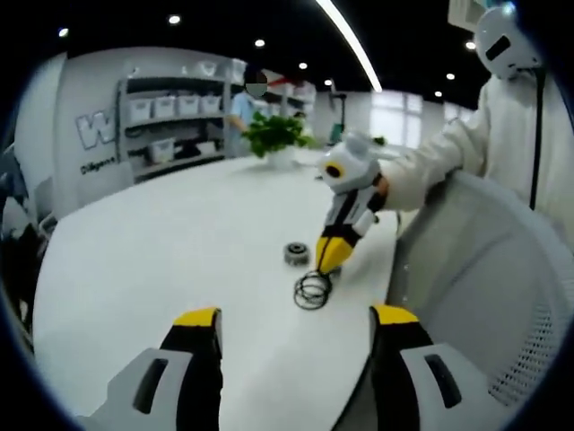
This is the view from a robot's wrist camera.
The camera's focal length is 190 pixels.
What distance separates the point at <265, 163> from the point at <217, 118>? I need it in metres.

1.881 metres

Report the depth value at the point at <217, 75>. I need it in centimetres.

196.9 centimetres

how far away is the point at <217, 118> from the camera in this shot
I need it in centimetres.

231.9 centimetres

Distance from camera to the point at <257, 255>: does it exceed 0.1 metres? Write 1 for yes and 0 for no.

1

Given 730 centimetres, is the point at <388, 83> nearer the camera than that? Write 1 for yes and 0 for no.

1

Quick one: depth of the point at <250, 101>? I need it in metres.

1.604 metres

